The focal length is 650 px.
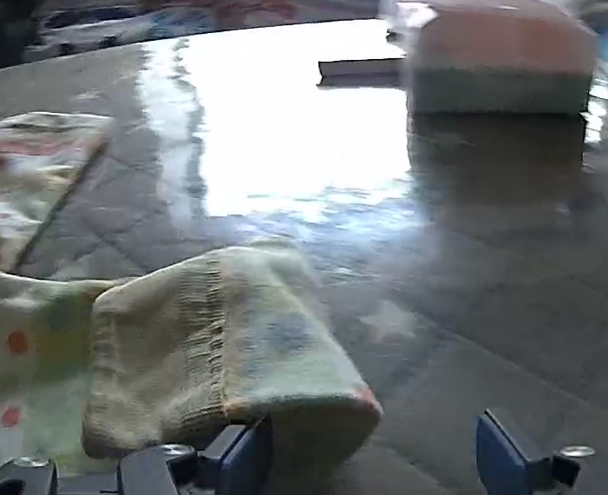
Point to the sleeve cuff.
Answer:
(218, 350)

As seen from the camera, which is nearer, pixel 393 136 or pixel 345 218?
pixel 345 218

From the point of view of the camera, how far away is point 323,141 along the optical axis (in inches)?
14.42

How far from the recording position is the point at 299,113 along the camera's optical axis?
40.9 cm

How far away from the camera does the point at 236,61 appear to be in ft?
1.694

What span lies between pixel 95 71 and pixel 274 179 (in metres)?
0.293

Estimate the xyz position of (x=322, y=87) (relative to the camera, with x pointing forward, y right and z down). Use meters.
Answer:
(0.448, 0.012, -0.114)

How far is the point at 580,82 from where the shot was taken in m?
0.360

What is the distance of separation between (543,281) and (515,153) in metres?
0.119

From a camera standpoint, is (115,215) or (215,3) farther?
(215,3)

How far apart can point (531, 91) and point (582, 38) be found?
1.86 inches

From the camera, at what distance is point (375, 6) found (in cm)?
176.6

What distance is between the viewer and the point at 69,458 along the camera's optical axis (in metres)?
0.180

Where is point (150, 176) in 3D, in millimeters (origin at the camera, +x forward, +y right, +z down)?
(350, -86, -39)

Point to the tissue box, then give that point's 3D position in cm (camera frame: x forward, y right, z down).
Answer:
[500, 55], at (36.0, 11.5, -11.6)

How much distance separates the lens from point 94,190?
1.121 ft

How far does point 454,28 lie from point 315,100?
106 mm

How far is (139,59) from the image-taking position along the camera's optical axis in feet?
1.825

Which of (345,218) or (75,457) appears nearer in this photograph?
(75,457)
